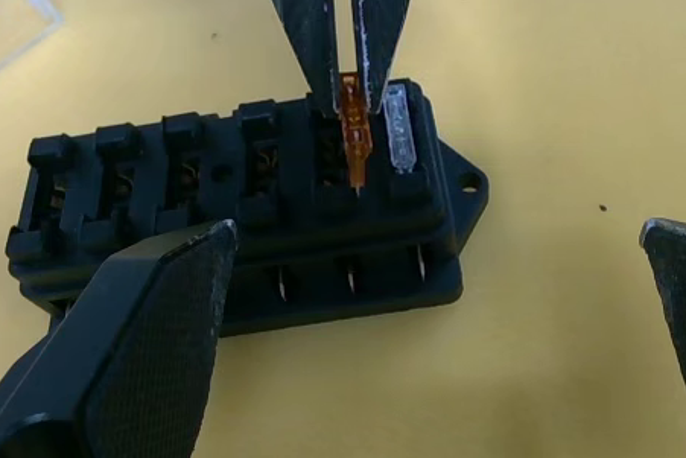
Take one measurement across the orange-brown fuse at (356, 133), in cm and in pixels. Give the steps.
True size ≈ 2.1 cm
Opposite edges: (348, 71), (364, 184)
Size in pixels = √((364 − 348)² + (184 − 71)²) = 114 px
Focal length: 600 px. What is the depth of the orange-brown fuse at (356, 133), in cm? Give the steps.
Distance from the camera = focal length × true size ÷ size in pixels = 600 × 2.1 ÷ 114 = 11.1 cm
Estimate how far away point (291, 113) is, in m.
0.127
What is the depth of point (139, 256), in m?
0.076
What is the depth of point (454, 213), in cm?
13.1
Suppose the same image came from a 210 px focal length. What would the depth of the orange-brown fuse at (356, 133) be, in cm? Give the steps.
Distance from the camera = focal length × true size ÷ size in pixels = 210 × 2.1 ÷ 114 = 3.9 cm
